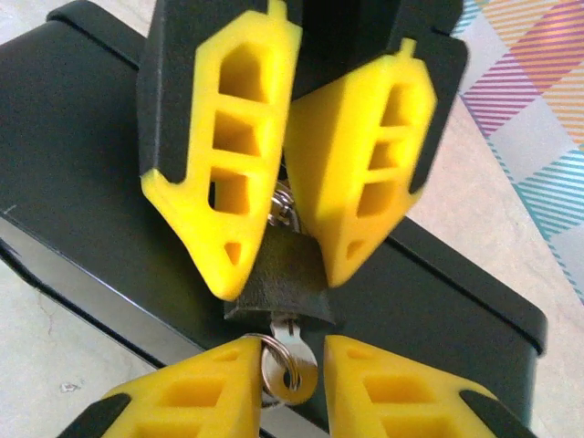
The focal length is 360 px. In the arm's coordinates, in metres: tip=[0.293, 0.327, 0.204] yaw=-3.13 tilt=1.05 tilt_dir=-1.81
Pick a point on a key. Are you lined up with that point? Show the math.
Key: pixel (297, 370)
Going straight down, the gripper lands at: (293, 355)
Gap right in the image: about 0.000 m
Gap up in the image: about -0.004 m
Image right, in the arm's axes = (cos(yaw), sin(yaw)) = (cos(-3.13), sin(-3.13)) = (-1.000, -0.012)
Image up, in the arm's axes = (-sin(yaw), cos(yaw)) = (0.012, -1.000)
Move = gap right * image right + gap up * image up = 0.000 * (-1.000, -0.012) + (-0.004) * (0.012, -1.000) = (0.000, 0.004) m
Goal = tip + move = (0.293, 0.327) + (0.000, 0.004) = (0.293, 0.331) m
Distance to move = sqrt(0.000^2 + 0.004^2) = 0.004 m
Lined up (within 0.02 m)? 0.004 < 0.02, so yes
